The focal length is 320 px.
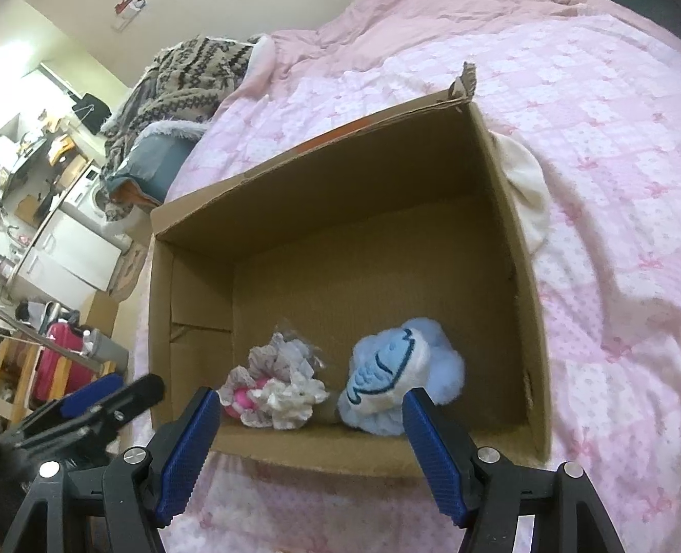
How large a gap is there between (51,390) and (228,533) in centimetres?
166.9

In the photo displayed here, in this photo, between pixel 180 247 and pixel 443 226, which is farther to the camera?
pixel 180 247

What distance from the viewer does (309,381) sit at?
0.23 meters

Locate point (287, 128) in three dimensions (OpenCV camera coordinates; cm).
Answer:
(-10.0, -30.5, 58.9)

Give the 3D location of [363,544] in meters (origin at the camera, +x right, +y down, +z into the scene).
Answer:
(0.022, 0.186, 0.163)

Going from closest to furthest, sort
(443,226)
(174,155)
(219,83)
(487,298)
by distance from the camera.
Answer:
(487,298) < (443,226) < (174,155) < (219,83)

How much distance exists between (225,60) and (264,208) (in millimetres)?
838

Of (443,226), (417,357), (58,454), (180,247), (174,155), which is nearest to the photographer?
(58,454)

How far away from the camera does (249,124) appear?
662 millimetres

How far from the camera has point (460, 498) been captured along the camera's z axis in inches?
2.34

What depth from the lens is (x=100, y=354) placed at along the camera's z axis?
122.0cm

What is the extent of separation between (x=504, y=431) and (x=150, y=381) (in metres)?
0.21

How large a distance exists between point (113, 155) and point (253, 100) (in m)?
0.46

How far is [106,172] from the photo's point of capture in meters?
0.81

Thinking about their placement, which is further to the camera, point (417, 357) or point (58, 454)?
point (417, 357)

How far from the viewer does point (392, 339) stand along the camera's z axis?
0.599ft

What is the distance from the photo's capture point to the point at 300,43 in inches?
40.29

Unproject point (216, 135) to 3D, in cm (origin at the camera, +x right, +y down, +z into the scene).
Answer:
(-26.5, -32.0, 61.2)

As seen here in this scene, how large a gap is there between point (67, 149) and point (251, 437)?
3.30 metres

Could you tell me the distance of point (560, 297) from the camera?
0.686ft

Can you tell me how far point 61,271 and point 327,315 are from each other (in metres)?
2.56

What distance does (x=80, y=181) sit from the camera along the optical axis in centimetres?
204.3

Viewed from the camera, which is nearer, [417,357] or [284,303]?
[417,357]
